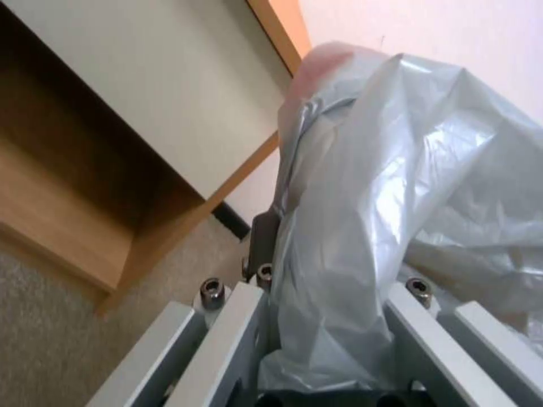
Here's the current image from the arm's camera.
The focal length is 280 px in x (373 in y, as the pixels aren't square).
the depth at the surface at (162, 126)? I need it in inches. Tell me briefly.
I'd estimate 10.1 inches.
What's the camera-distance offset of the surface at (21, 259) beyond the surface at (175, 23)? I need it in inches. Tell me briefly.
Roughly 7.1 inches farther from the camera.
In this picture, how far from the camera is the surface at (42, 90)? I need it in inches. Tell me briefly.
17.3 inches.
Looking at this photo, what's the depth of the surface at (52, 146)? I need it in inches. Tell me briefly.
I'd estimate 16.5 inches.
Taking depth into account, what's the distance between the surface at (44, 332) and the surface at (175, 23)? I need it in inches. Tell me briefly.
Looks like 15.5 inches.
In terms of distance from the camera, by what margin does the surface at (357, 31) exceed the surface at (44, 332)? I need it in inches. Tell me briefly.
5.8 inches.
